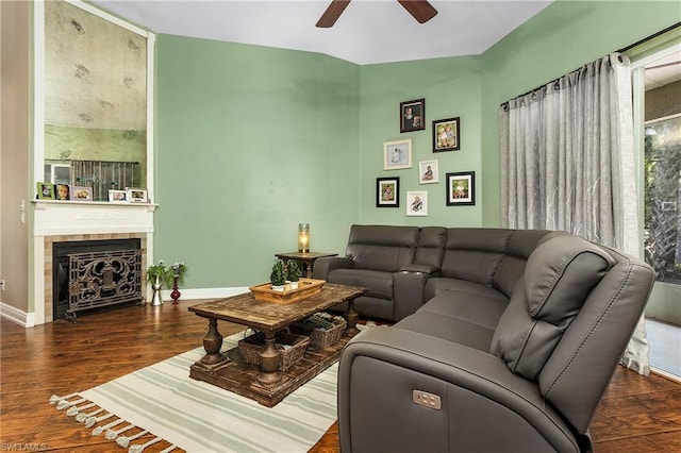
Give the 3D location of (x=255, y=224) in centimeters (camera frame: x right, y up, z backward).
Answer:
(-109, 2, -427)

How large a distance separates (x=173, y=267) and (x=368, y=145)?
2959 mm

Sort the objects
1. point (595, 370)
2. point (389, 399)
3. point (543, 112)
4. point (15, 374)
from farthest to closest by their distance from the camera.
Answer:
1. point (543, 112)
2. point (15, 374)
3. point (389, 399)
4. point (595, 370)

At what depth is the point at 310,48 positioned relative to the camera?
430cm

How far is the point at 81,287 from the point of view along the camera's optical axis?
3.34 m

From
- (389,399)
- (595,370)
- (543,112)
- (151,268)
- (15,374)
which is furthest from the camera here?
(151,268)

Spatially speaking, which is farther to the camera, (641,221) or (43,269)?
(43,269)

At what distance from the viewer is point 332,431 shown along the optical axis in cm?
157

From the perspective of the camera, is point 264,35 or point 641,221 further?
point 264,35

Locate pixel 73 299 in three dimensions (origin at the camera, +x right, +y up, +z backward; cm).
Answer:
(-263, -72, -327)

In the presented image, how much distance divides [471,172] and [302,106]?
2332 mm

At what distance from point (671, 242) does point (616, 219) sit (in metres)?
0.65

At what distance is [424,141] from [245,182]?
7.75ft

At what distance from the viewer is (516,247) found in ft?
8.87

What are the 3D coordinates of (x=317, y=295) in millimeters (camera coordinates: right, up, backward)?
(-170, -509, -2457)

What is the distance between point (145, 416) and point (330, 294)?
131cm

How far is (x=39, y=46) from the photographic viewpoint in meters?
3.11

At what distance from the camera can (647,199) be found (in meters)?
2.44

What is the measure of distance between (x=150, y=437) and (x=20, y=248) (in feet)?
9.40

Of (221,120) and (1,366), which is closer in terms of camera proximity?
(1,366)

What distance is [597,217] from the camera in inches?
97.0

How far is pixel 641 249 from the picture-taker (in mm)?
2379

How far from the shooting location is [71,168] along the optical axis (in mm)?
3404
